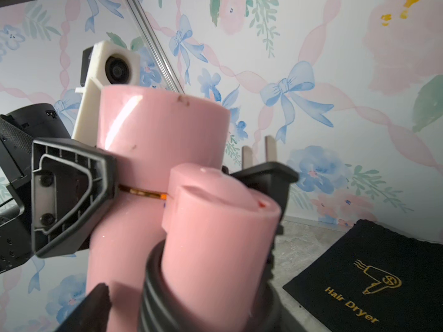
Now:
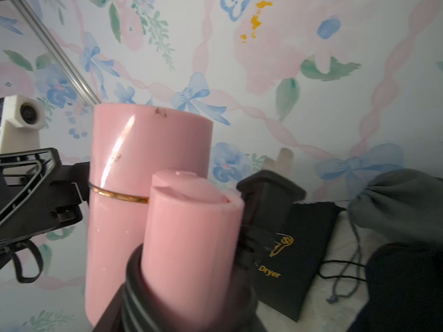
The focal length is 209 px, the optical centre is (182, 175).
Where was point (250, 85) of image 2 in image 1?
[378, 80]
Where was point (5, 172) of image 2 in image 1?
moved
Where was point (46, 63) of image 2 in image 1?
[139, 46]
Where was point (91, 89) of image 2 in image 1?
[175, 74]
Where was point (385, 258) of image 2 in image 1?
out of view
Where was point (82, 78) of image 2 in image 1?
[169, 62]
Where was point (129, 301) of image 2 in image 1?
on the gripper
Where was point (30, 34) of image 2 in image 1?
[129, 17]
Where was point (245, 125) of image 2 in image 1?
[356, 130]
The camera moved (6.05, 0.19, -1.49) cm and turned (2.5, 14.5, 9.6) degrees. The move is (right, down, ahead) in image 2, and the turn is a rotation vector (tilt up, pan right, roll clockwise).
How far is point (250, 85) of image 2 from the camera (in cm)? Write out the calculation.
In image 1: (378, 80)
Lens distortion: small, but non-square pixels can throw off triangulation
Estimated depth: about 44.0 cm
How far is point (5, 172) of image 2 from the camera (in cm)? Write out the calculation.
In image 1: it moved, so can't triangulate
Estimated depth: about 19.6 cm
